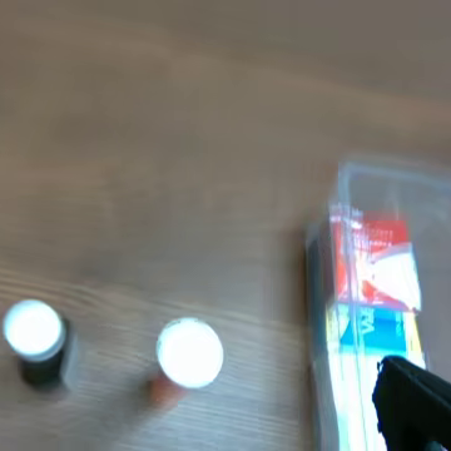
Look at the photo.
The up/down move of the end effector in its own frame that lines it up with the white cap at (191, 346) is 8.1 centimeters down.
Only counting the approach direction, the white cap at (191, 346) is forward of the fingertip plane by 9.6 centimeters.
